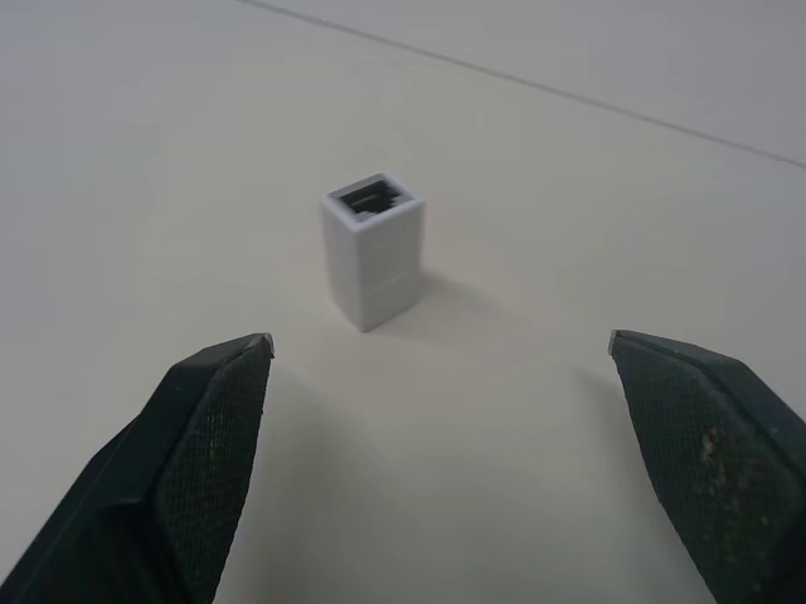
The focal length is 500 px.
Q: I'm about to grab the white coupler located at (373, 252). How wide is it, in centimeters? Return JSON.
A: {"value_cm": 2.4}
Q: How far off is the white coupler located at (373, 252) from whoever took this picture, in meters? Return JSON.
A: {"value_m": 0.113}
